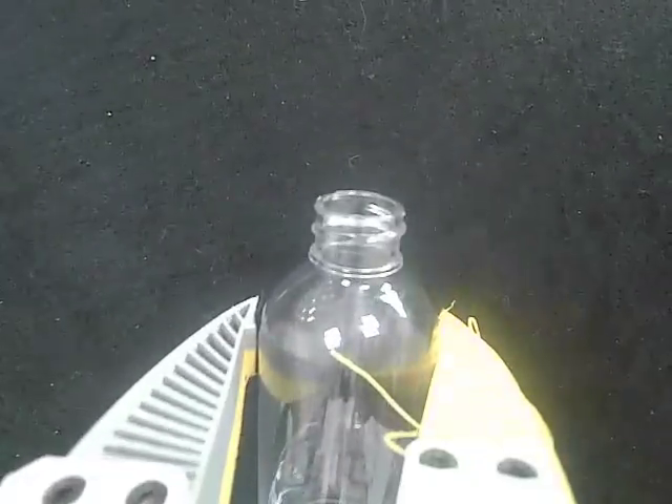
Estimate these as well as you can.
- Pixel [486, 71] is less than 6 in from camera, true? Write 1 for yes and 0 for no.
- 0
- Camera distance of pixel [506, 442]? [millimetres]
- 82 mm
